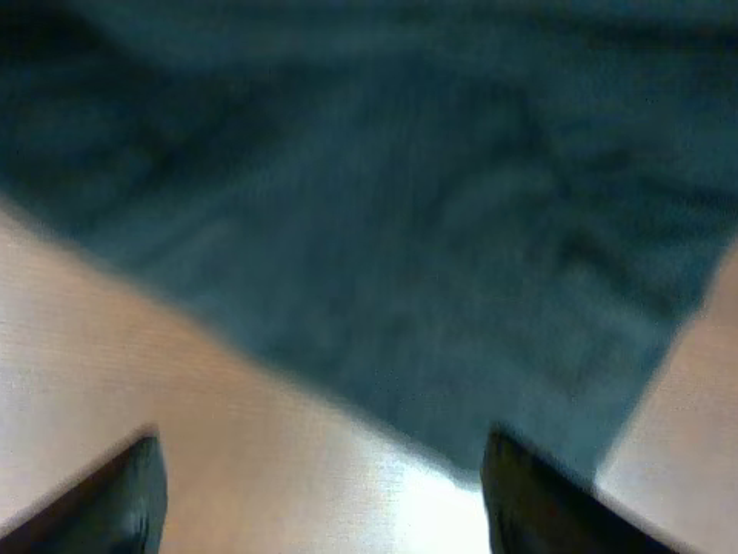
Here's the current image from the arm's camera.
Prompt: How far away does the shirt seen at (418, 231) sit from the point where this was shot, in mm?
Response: ~163mm.

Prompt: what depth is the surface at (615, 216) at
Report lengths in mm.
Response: ~175mm.

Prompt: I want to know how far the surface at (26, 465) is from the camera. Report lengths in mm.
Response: ~164mm.

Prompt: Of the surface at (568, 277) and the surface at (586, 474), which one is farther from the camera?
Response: The surface at (586, 474).

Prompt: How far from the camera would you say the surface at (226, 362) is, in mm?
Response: ~166mm.

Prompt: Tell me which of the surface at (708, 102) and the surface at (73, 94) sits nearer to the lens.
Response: The surface at (73, 94).

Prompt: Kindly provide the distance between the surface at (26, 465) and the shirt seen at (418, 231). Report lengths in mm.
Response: ~158mm.

